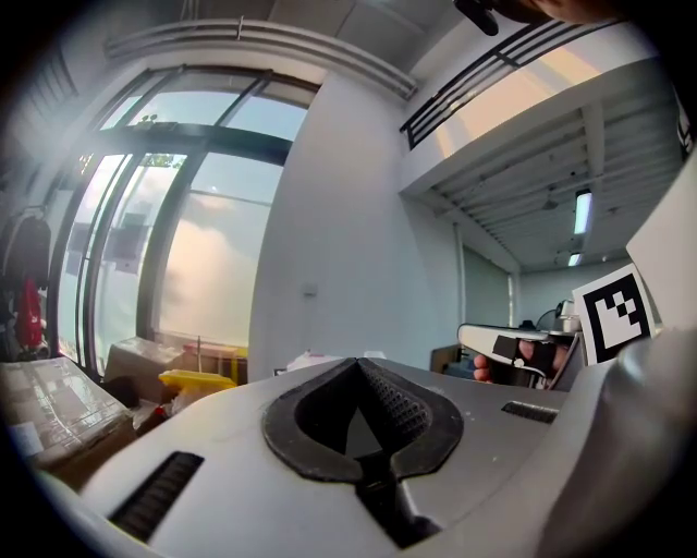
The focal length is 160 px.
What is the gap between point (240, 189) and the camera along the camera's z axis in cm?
124.7

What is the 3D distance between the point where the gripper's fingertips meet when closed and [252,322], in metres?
1.060

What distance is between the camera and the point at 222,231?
1.154 meters

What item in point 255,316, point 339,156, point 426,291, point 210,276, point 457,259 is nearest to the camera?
point 255,316

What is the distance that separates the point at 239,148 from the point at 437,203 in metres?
2.350

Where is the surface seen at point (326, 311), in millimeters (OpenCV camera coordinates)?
(-192, 247, 1158)

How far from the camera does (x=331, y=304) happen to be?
46.57 inches

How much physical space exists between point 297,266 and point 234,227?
2.402 feet

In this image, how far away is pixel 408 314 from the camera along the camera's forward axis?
1518mm

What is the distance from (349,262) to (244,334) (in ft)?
3.389

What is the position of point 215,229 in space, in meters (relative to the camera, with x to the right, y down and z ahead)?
(-1.162, -0.400, 1.124)

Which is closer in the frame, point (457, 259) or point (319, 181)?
point (319, 181)

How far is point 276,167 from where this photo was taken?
4.676 feet

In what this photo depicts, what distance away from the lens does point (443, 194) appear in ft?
6.314

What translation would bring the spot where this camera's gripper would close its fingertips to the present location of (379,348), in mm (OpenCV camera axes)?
(218, 554, 1214)

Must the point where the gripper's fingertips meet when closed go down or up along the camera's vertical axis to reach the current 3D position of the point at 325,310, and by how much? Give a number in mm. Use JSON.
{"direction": "down", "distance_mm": 185}

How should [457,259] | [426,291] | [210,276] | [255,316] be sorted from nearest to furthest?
[255,316] → [210,276] → [426,291] → [457,259]

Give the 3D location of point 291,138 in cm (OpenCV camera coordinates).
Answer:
(-69.2, -155.2, 146.9)

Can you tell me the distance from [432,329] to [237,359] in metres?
1.967

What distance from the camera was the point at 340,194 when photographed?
1322 mm

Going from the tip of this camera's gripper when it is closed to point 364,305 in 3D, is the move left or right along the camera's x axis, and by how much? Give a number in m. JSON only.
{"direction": "right", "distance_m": 0.083}

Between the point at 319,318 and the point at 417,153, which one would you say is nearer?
the point at 319,318

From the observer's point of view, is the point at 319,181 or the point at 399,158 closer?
the point at 319,181

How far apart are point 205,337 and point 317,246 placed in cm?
115.6

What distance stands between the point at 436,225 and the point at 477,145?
1093mm

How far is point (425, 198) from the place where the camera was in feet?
5.930

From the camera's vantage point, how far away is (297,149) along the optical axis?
3.895ft
